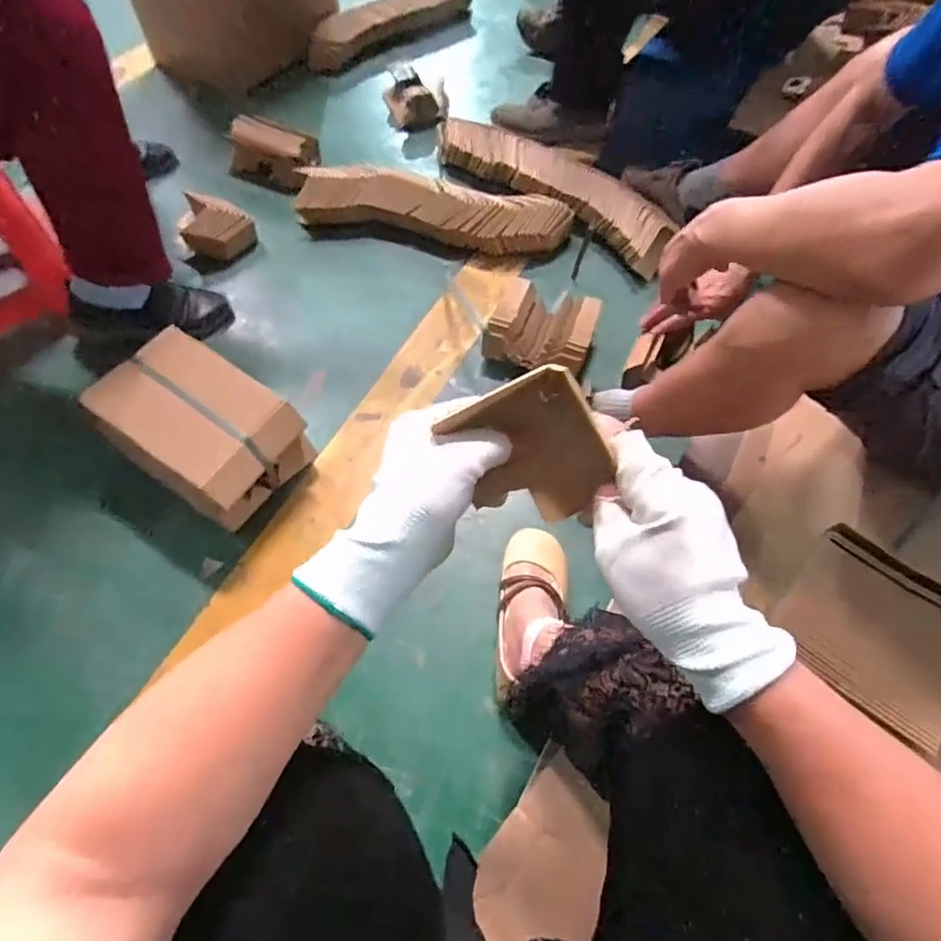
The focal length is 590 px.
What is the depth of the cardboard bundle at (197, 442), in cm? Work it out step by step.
Edge pixels: (116, 366), (279, 488)
Real size ≈ 27.7 cm
Size in pixels = √((279 - 116)² + (488 - 366)²) = 204 px
Depth = focal length · real size / size in pixels = 590 · 27.7 / 204 = 80.1 cm
